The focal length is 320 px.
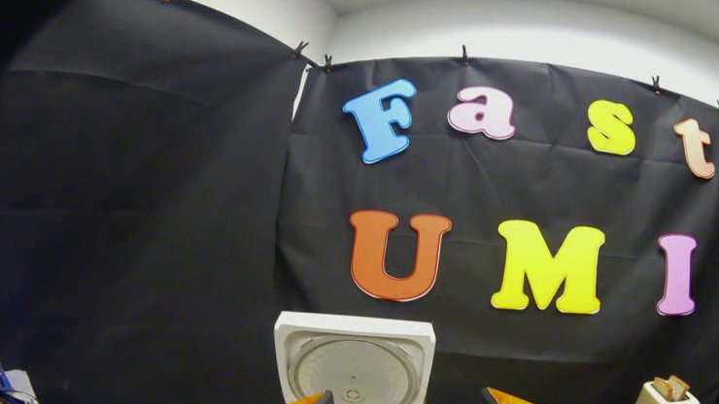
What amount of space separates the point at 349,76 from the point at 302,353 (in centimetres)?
110.8

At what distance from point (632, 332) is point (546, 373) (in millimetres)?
297

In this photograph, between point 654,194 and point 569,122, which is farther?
point 569,122

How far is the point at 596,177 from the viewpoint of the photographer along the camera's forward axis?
72.2 centimetres

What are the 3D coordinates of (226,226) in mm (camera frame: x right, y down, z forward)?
(-388, 64, 845)

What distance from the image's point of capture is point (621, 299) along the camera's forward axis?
59.4cm

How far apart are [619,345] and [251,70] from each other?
59.29 inches

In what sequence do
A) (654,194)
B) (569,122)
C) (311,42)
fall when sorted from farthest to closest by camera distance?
1. (311,42)
2. (569,122)
3. (654,194)

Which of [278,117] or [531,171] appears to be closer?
[531,171]

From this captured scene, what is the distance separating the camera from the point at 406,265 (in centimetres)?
86.4

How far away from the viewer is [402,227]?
2.957 ft

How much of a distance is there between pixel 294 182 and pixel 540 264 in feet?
2.717

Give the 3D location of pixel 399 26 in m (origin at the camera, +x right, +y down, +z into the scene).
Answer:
(0.124, -0.903, 1.175)

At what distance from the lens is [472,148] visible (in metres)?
0.894

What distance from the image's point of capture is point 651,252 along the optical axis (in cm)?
58.4

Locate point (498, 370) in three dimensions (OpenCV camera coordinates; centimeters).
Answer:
(37.3, 51.9, 66.7)

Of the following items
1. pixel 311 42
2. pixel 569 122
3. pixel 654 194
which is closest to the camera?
pixel 654 194

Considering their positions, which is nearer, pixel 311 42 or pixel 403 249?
pixel 403 249

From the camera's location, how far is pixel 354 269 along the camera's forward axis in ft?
3.000

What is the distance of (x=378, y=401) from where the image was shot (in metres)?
0.381

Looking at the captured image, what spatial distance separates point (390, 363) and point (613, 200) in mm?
817

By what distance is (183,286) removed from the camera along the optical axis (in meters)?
0.701

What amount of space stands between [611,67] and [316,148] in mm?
1172
